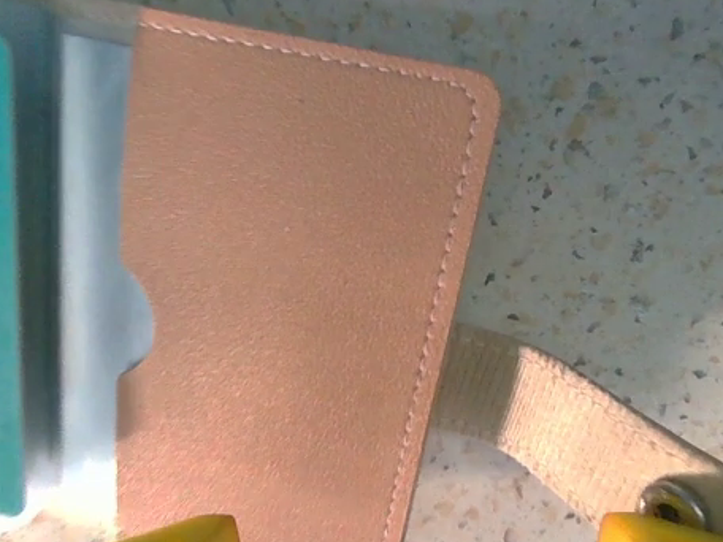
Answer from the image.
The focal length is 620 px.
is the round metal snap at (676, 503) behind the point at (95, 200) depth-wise nope
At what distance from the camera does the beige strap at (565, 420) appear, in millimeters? ~97 mm
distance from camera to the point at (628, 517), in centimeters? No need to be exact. ~8 cm
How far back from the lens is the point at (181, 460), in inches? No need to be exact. ~5 in
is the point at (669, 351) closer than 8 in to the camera yep
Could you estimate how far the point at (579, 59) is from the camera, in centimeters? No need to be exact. ~10 cm
